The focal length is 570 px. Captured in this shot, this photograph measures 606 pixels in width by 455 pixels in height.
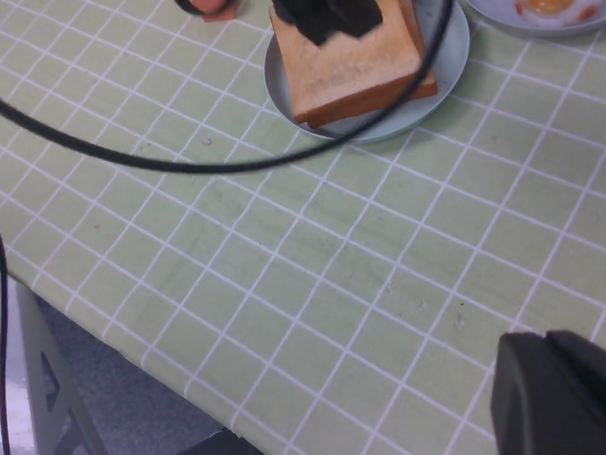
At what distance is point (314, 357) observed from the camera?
0.437 meters

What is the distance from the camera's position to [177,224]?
0.519 meters

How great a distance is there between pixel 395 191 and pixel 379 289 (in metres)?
0.087

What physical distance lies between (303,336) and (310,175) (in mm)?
144

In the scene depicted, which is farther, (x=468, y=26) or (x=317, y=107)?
(x=468, y=26)

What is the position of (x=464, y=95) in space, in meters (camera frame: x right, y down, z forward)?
(0.139, -0.113, 0.495)

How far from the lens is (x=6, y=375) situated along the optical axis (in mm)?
502

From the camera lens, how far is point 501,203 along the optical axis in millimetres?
447

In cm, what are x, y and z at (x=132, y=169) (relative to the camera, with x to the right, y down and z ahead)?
(-16.5, -5.6, 55.9)

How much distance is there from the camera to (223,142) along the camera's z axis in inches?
21.41

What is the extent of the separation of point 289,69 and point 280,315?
0.214 metres

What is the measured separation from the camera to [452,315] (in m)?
0.423

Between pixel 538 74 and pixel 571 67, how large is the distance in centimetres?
2.6

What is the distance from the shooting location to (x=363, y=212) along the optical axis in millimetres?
476

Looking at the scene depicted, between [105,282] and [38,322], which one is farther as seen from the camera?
[38,322]

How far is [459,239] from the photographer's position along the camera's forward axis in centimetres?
44.4

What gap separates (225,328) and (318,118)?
19.8 centimetres

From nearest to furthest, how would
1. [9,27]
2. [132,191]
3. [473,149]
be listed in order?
[473,149] → [132,191] → [9,27]

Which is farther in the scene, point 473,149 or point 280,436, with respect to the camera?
point 473,149

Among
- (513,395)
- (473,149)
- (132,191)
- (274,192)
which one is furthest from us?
(132,191)

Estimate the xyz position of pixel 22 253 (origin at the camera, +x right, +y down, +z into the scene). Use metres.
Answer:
(-0.268, 0.025, 0.553)

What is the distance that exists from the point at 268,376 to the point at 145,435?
927mm

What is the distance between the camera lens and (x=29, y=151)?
606 mm
